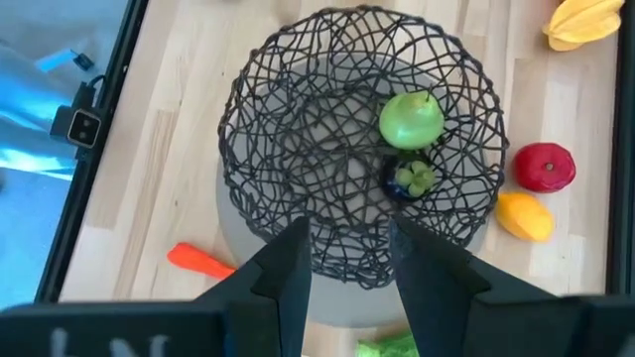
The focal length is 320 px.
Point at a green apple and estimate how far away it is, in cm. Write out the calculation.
Position in the image: (411, 117)
Edges: (380, 120), (444, 120)
Size in the image = 444 - 380 = 64 px
True size: about 7.6 cm
Distance = focal length * true size / size in the image = 320 * 7.6 / 64 = 38.0 cm
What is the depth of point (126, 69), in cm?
48.7
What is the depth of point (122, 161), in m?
0.463
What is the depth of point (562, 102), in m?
0.467
